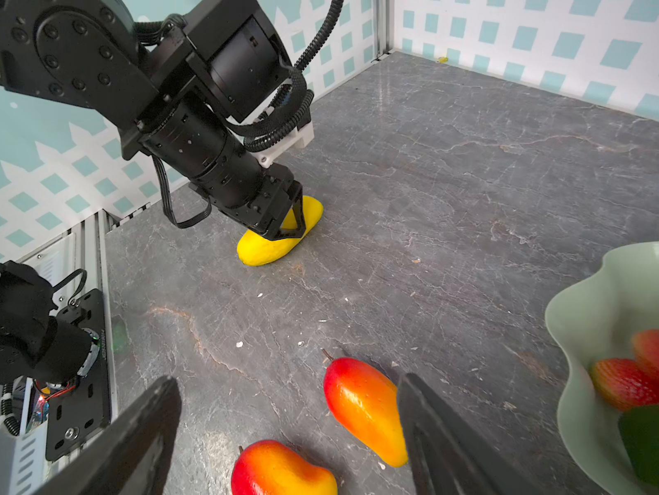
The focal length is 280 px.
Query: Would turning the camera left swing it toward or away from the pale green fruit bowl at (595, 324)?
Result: Away from.
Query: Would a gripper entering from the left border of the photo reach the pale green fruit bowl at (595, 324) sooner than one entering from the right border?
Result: No.
